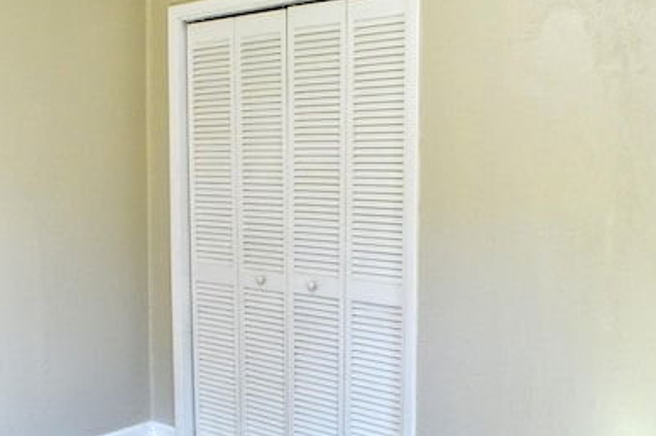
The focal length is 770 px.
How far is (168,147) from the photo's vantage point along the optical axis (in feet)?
12.0

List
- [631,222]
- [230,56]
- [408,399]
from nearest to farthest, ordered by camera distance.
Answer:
[631,222], [408,399], [230,56]

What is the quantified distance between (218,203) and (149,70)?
0.77 metres

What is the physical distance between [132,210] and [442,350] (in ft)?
5.65

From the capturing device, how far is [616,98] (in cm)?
239

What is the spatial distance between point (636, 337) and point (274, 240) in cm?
153

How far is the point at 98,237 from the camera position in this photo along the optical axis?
3.55 meters

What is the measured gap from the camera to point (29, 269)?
3.30 m

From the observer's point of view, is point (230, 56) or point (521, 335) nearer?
point (521, 335)

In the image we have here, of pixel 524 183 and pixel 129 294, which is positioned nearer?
pixel 524 183

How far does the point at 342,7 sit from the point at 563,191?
1.14 meters

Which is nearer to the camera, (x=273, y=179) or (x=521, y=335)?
(x=521, y=335)

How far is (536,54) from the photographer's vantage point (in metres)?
2.54

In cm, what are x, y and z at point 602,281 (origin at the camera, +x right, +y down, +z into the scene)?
(87, 20, 243)

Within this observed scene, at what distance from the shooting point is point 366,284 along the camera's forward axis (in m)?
3.01

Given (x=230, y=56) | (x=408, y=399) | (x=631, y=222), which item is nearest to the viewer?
(x=631, y=222)

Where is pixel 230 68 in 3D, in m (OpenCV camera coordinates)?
(-0.43, -0.66, 3.42)

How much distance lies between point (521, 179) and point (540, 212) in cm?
12

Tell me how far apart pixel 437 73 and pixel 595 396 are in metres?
1.22

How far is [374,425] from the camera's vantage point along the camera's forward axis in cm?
301

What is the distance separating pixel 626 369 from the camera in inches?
94.0

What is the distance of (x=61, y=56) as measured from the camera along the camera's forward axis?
3392mm

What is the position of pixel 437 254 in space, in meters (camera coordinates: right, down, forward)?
(0.39, 0.13, 2.77)
